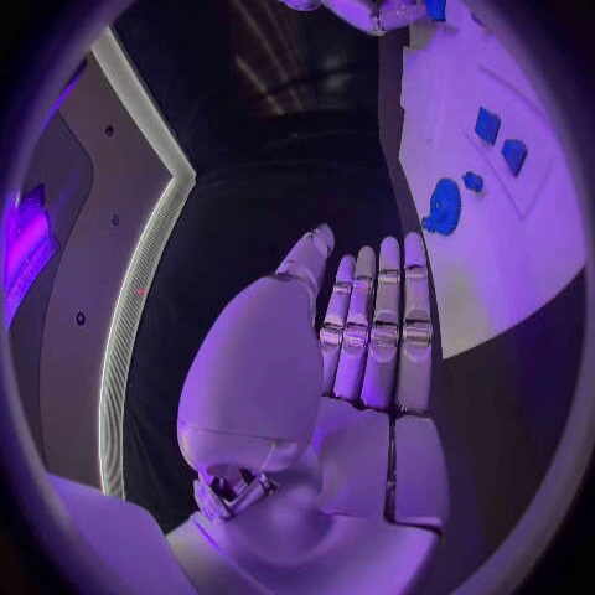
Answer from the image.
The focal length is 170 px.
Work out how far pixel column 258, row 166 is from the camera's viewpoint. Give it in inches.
41.0
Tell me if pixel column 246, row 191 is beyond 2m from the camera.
no
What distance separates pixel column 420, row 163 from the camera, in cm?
22.3
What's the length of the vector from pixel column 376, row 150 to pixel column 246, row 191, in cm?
83.0
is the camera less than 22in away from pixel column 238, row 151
no
